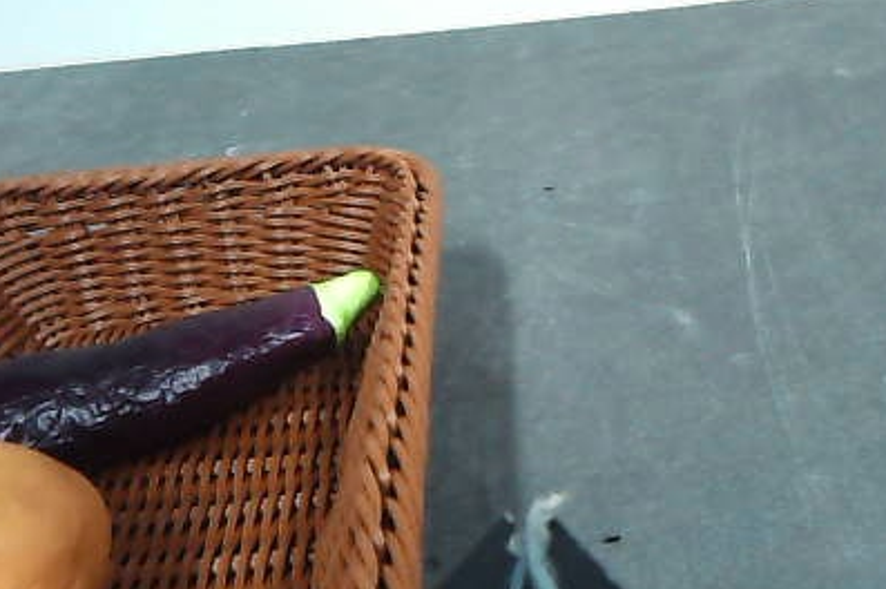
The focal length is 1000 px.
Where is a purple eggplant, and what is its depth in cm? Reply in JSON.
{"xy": [99, 404], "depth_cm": 29.4}
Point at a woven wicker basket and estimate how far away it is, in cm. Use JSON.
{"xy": [271, 532], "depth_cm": 29.2}
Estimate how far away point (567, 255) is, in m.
0.43
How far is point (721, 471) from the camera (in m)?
0.31
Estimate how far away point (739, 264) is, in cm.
41.6
